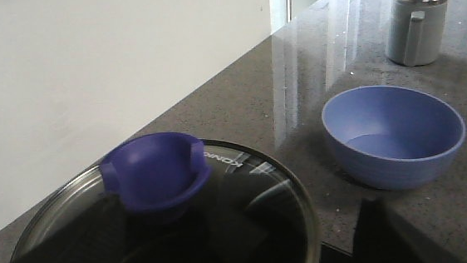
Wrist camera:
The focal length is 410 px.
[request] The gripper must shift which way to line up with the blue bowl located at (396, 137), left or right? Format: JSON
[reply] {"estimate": "right"}
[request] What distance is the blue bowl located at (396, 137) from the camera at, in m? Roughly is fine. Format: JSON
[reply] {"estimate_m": 0.51}
